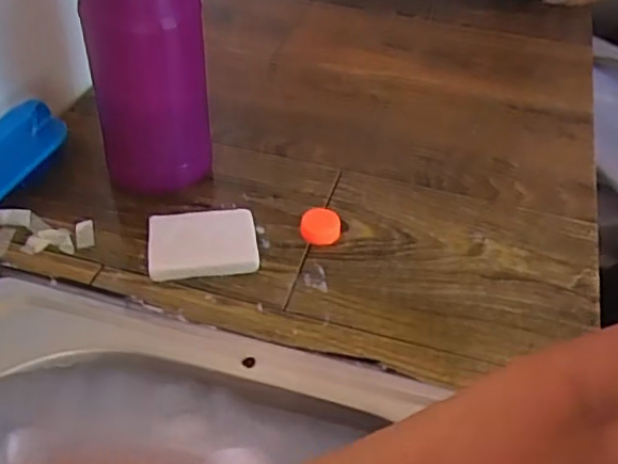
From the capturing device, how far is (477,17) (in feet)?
2.835

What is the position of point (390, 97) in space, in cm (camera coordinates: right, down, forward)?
(8.5, -14.2, 70.3)

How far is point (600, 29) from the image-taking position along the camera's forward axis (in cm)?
127.9

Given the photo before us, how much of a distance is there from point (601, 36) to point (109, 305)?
3.717ft

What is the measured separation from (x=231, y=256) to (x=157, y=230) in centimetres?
5.9

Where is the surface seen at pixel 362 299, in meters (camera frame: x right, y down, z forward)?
(0.039, 0.049, 0.486)

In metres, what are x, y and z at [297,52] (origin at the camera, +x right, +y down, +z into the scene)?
(-0.013, -0.204, 0.760)

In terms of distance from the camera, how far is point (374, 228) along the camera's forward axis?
1.774ft

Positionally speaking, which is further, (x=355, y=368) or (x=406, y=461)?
(x=355, y=368)

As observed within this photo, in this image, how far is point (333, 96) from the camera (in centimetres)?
69.1

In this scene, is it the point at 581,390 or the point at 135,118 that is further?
the point at 135,118

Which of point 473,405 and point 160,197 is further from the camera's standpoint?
point 160,197

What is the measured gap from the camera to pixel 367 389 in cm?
42.9

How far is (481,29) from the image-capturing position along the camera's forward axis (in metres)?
0.841

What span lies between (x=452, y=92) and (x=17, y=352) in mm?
493

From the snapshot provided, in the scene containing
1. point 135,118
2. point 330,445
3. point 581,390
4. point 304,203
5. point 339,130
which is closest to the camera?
point 581,390

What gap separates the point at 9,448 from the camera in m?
0.412

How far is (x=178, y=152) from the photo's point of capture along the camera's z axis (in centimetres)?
53.7

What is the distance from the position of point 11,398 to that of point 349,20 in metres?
0.596

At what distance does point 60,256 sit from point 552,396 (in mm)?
356

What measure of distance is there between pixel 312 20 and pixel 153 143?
1.253 feet

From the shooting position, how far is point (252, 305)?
0.476 meters

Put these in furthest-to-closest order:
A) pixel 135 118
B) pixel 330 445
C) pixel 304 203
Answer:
pixel 304 203 > pixel 135 118 > pixel 330 445
